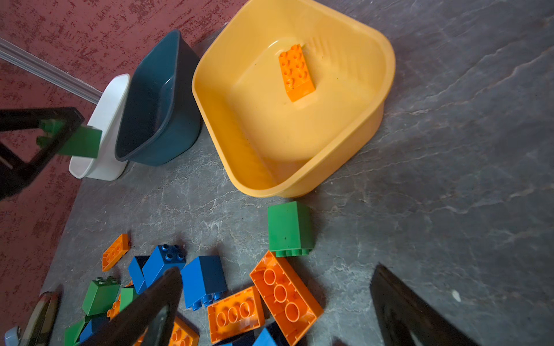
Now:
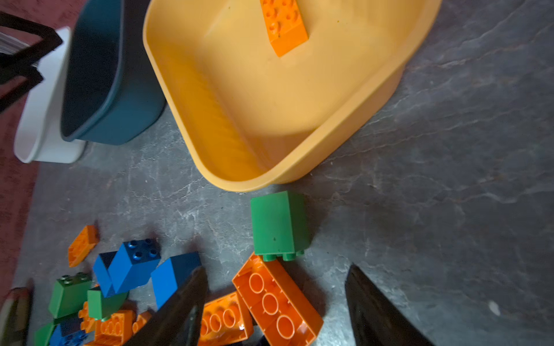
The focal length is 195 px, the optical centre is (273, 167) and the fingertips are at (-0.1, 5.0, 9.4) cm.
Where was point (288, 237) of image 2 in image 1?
[296, 236]
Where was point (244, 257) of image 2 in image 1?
[259, 259]
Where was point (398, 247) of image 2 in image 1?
[383, 249]
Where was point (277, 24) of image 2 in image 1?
[292, 80]
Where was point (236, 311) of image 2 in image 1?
[251, 304]
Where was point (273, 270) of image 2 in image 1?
[283, 265]
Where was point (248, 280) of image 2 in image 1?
[263, 275]
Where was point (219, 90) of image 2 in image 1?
[244, 124]
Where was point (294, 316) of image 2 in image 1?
[300, 303]
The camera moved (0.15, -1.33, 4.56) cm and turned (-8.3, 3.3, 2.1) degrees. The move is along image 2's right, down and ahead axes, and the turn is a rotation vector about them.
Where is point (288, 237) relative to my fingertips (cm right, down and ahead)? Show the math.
Same point in image 1: (296, 236)
Lens distortion: small
Without the rotation = (296, 236) rotated by (8.3, -3.3, -2.1) degrees = (286, 205)
Disparity in y = 205 - 237 = -32 px
Pixels from centre = 205 - 167 = 38 px
Depth = (focal length * move down - pixels from centre * move ahead) / disparity = (195 * (-1.33) - 38 * 4.56) / (-32) = (-259.35 - 173.28) / (-32) = -432.63 / (-32) = 13.5 cm
Right of the camera: about 1.0 cm
Down from the camera: about 4.5 cm
Offset = (right, down, depth) - fingertips = (1.0, 4.5, 13.5) - (-0.1, 5.0, 9.4) = (1.1, -0.5, 4.1) cm
Between the fingers? no
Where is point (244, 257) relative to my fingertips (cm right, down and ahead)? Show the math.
Same point in image 1: (259, 259)
Lens distortion: small
Without the rotation = (259, 259) rotated by (8.3, -3.3, -2.1) degrees = (251, 227)
Disparity in y = 227 - 257 = -30 px
Pixels from centre = 227 - 167 = 60 px
Depth = (focal length * move down - pixels from centre * move ahead) / disparity = (195 * (-1.33) - 60 * 4.56) / (-30) = (-259.35 - 273.6) / (-30) = -532.95 / (-30) = 17.8 cm
Right of the camera: about -2.7 cm
Down from the camera: about 7.7 cm
Offset = (right, down, depth) - fingertips = (-2.7, 7.7, 17.8) - (-0.1, 5.0, 9.4) = (-2.6, 2.7, 8.4) cm
Between the fingers? no
